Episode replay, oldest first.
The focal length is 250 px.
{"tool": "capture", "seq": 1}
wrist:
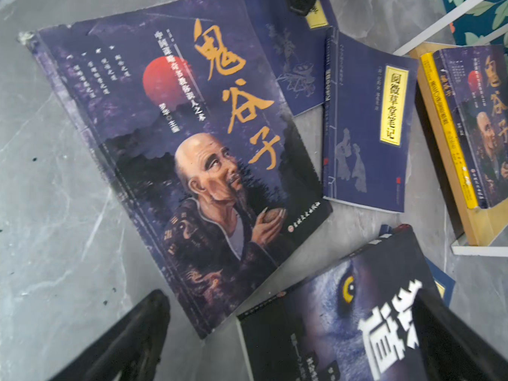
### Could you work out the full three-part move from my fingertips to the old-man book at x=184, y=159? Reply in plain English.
For the tool tip to get to the old-man book at x=184, y=159, move it 7.4 centimetres to the left, 0.3 centimetres up and 10.5 centimetres forward.

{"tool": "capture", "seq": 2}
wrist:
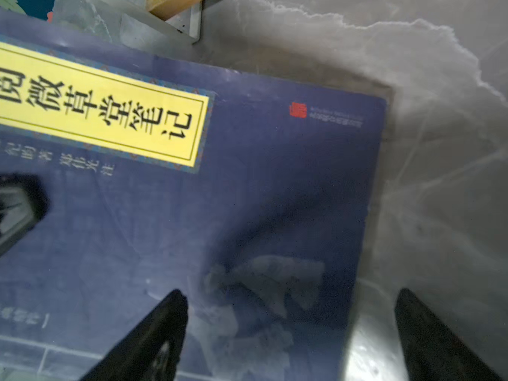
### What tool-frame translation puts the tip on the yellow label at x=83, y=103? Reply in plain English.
In the end effector's own frame, reaching the yellow label at x=83, y=103 takes a move of 8.5 centimetres to the left, 5.8 centimetres up and 4.5 centimetres forward.

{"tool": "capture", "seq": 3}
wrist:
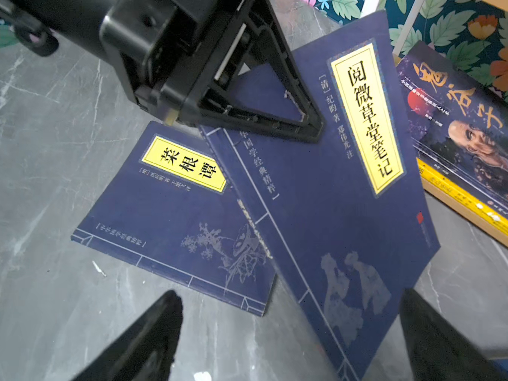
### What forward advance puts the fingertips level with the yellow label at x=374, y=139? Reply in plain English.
The forward offset of the yellow label at x=374, y=139 from the gripper's fingertips along the tool axis is 10.5 centimetres.

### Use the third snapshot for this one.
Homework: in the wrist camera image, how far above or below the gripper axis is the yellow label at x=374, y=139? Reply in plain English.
To line the gripper up with the yellow label at x=374, y=139 in its own frame, it must move 1.7 centimetres up.

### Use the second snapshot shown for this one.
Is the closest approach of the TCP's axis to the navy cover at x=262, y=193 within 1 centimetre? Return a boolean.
False

